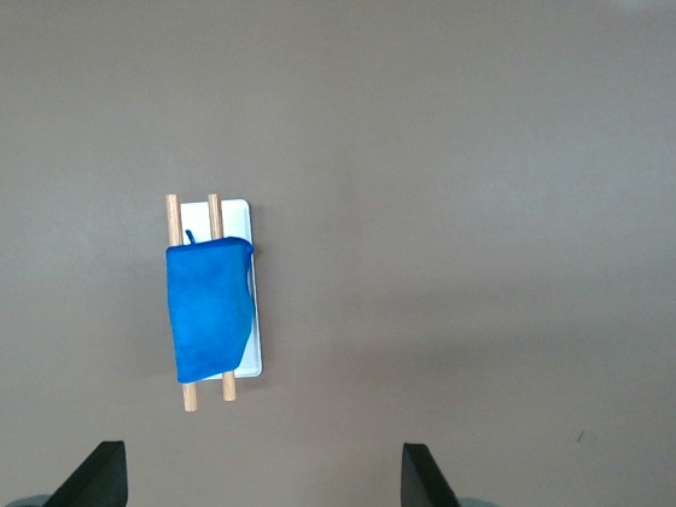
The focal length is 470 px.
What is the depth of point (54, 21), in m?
0.615
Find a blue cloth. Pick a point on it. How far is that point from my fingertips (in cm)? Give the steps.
Where the fingertips would meet: pixel (264, 471), depth ≈ 16.4 cm
Blue cloth: pixel (210, 301), depth ≈ 52.7 cm
Ahead = object depth − fingertip depth = 52.7 − 16.4 = 36.3 cm
Right of the fingertips ≈ -8.3 cm
Down from the fingertips ≈ -5.5 cm
Total distance = √(ahead² + right² + down²) = √(36.3² + (-8.3)² + (-5.5)²) = 37.6 cm
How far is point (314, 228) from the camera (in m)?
0.637
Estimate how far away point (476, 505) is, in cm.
66.6
